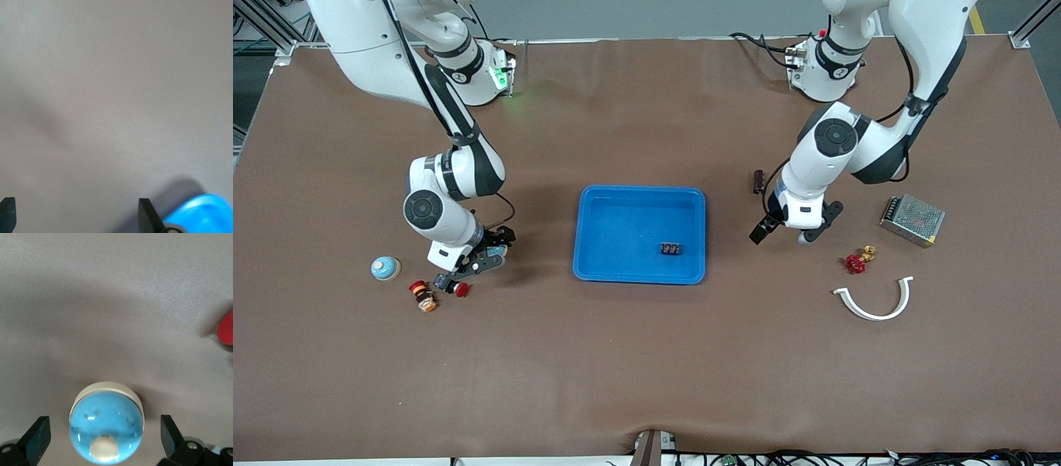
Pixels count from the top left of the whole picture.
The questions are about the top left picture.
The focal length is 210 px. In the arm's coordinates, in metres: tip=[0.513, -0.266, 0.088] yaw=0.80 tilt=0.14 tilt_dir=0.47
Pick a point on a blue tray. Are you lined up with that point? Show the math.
Blue tray: at (207, 219)
Where the gripper would land: (71, 170)
Gap right in the image ≈ 0.190 m
Gap up in the image ≈ -0.086 m
Image right, in the arm's axes = (cos(yaw), sin(yaw)) = (cos(0.80), sin(0.80)) = (0.697, 0.717)
Image up, in the arm's axes = (-sin(yaw), cos(yaw)) = (-0.717, 0.697)
Move = gap right × image right + gap up × image up = 0.190 × (0.697, 0.717) + (-0.086) × (-0.717, 0.697) = (0.194, 0.076) m
Goal = tip + move = (0.513, -0.266) + (0.194, 0.076) = (0.707, -0.190) m
Length of the move = √(0.194² + 0.076²) = 0.208 m
Lined up (within 0.02 m)? 0.208 ≥ 0.02, so no
